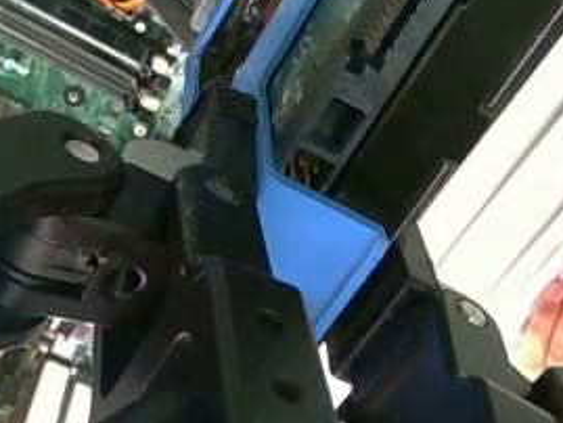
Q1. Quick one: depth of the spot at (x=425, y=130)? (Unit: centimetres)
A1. 13.0 cm.

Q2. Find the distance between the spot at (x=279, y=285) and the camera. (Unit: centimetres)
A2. 9.5 cm.

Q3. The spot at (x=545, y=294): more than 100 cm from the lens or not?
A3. No.

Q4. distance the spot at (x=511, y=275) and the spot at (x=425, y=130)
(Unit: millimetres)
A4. 407 mm.

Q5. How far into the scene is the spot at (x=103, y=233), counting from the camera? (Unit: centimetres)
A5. 10.6 cm.

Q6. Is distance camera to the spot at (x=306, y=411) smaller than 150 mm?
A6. Yes.

